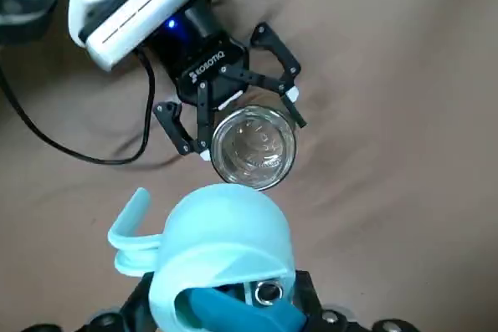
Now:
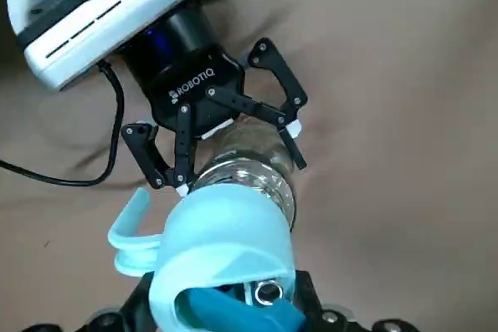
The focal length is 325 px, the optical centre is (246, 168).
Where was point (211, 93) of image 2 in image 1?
[223, 70]
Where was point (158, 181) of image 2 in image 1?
[185, 147]
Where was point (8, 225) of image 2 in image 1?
[63, 203]
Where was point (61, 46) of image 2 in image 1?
[112, 34]
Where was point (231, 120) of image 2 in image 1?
[241, 92]
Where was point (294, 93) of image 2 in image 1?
[289, 64]
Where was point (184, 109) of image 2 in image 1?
[202, 85]
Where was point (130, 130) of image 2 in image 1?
[160, 108]
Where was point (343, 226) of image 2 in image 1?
[347, 184]
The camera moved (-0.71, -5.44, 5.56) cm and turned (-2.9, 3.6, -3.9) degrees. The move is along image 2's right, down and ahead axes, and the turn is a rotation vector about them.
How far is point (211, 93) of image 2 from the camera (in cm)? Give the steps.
In image 1: (223, 70)
Lens distortion: small
Without the rotation = (223, 70) rotated by (2.9, -3.6, 3.9) degrees = (209, 49)
Parallax in y = 49 − 93 = -44 px
Pixels from centre = 49 − 168 = -119 px
Depth = (focal length × move down − pixels from centre × move ahead) / parallax = (325 × (-5.44) − (-119) × 5.56) / (-44) = (-1768 − (-661.64)) / (-44) = -1106.36 / (-44) = 25.1 cm
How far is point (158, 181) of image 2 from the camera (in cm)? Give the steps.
In image 1: (185, 147)
Lens distortion: small
Without the rotation = (185, 147) rotated by (2.9, -3.6, 3.9) degrees = (165, 125)
Parallax in y = 125 − 181 = -56 px
Pixels from centre = 125 − 168 = -43 px
Depth = (focal length × move down − pixels from centre × move ahead) / parallax = (325 × (-5.44) − (-43) × 5.56) / (-56) = (-1768 − (-239.08)) / (-56) = -1528.92 / (-56) = 27.3 cm
